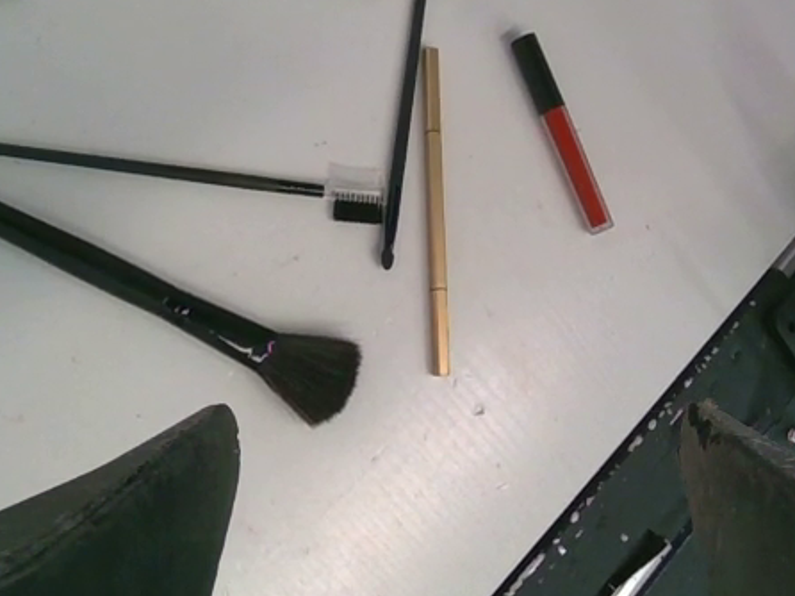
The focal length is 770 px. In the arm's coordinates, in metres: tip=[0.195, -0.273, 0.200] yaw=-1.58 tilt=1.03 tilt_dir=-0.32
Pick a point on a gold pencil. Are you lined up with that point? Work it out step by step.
Gold pencil: at (432, 54)
Going straight down, the gripper lands at: (258, 402)
Gap right in the picture ≈ 0.076 m
Gap up in the picture ≈ 0.162 m
Picture right, in the arm's axes = (cos(yaw), sin(yaw)) = (cos(-1.58), sin(-1.58)) = (-0.009, -1.000)
Picture up, in the arm's axes = (-sin(yaw), cos(yaw)) = (1.000, -0.009)
Move = gap right * picture right + gap up * picture up = 0.076 * (-0.009, -1.000) + 0.162 * (1.000, -0.009) = (0.161, -0.077) m
Target = tip + move = (0.195, -0.273) + (0.161, -0.077) = (0.356, -0.350) m
Distance to move = sqrt(0.161^2 + (-0.077)^2) = 0.178 m
Lined up (within 0.02 m)? 0.178 >= 0.02, so no
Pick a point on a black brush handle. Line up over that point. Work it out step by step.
Black brush handle: at (237, 336)
Going straight down, the gripper lands at: (258, 402)
Gap right in the picture ≈ -0.010 m
Gap up in the picture ≈ 0.027 m
Picture right, in the arm's axes = (cos(yaw), sin(yaw)) = (cos(-1.58), sin(-1.58)) = (-0.009, -1.000)
Picture up, in the arm's axes = (-sin(yaw), cos(yaw)) = (1.000, -0.009)
Move = gap right * picture right + gap up * picture up = -0.010 * (-0.009, -1.000) + 0.027 * (1.000, -0.009) = (0.027, 0.010) m
Target = tip + move = (0.195, -0.273) + (0.027, 0.010) = (0.222, -0.263) m
Distance to move = sqrt(0.027^2 + 0.010^2) = 0.029 m
Lined up before the move (within 0.02 m)? 0.029 >= 0.02, so no
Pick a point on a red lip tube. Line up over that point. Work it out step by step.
Red lip tube: at (526, 45)
Going straight down, the gripper lands at: (258, 402)
Gap right in the picture ≈ 0.124 m
Gap up in the picture ≈ 0.173 m
Picture right, in the arm's axes = (cos(yaw), sin(yaw)) = (cos(-1.58), sin(-1.58)) = (-0.009, -1.000)
Picture up, in the arm's axes = (-sin(yaw), cos(yaw)) = (1.000, -0.009)
Move = gap right * picture right + gap up * picture up = 0.124 * (-0.009, -1.000) + 0.173 * (1.000, -0.009) = (0.172, -0.126) m
Target = tip + move = (0.195, -0.273) + (0.172, -0.126) = (0.367, -0.399) m
Distance to move = sqrt(0.172^2 + (-0.126)^2) = 0.213 m
Lined up before the move (within 0.02 m)? 0.213 >= 0.02, so no
